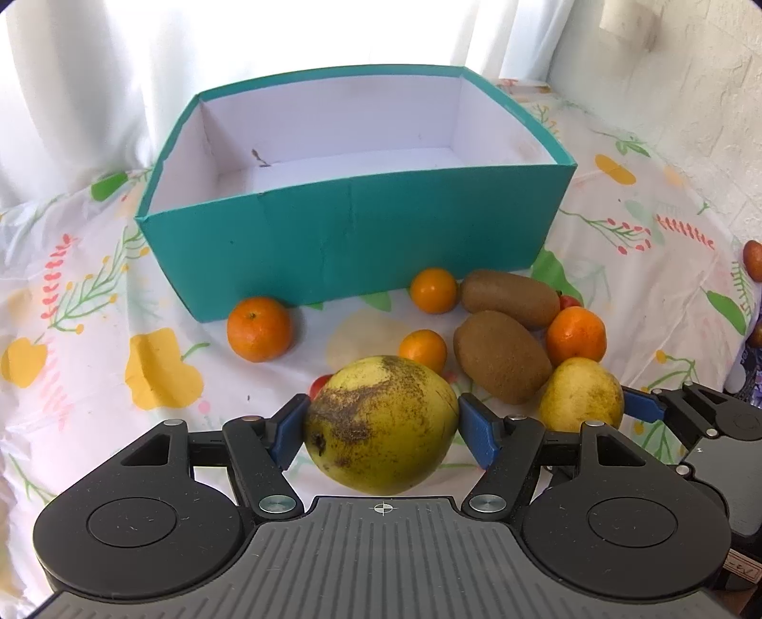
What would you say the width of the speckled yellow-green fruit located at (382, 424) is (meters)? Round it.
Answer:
0.05m
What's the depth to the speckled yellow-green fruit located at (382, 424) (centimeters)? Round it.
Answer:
11cm
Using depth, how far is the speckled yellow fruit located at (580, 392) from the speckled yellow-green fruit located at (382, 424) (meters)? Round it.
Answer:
0.12m
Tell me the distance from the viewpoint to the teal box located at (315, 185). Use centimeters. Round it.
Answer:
17cm
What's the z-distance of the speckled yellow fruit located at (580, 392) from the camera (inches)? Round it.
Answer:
7in
